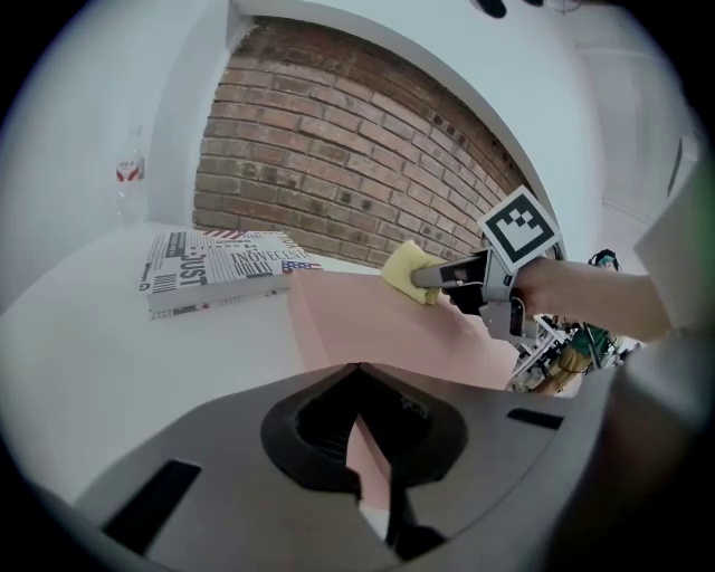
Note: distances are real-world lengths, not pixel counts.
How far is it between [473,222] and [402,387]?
3.001 ft

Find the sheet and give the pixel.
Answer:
[380,325]

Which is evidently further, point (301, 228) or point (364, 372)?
point (301, 228)

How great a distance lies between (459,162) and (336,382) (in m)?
0.84

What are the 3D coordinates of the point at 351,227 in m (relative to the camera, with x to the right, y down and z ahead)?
(-0.017, -0.203, 0.593)

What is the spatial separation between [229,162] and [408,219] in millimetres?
654

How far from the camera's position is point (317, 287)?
187 millimetres

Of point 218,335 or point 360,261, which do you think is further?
point 360,261

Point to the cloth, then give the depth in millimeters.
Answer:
(408, 270), 255 millimeters

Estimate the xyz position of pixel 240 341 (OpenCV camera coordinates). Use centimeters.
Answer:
(-12.1, 6.1, 15.3)

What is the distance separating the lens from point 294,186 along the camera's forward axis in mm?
472

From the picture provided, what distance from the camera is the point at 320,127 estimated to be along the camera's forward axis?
39.6cm

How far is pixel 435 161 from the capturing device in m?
0.52

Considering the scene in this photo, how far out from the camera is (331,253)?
2.053 feet

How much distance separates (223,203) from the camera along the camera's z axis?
0.43 meters

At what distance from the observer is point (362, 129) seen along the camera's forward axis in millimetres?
423

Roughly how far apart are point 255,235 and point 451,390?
367 mm

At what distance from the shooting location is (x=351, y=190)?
0.52 meters
